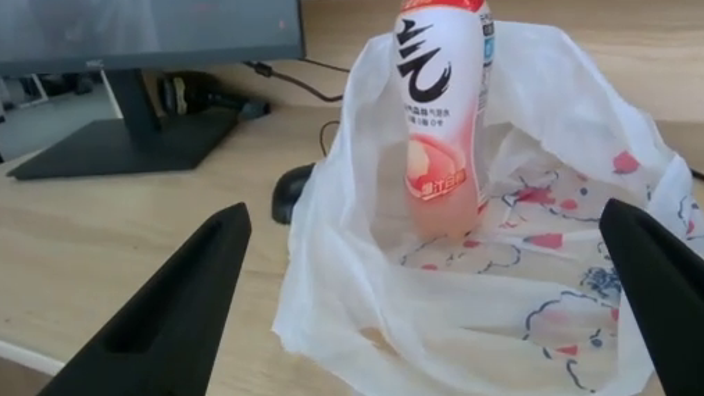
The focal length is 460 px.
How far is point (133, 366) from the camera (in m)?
0.071
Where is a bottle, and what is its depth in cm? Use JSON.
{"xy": [445, 38], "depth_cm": 29.7}
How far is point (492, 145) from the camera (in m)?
0.466
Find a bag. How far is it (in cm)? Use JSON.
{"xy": [475, 334], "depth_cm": 27.4}
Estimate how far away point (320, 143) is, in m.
0.588
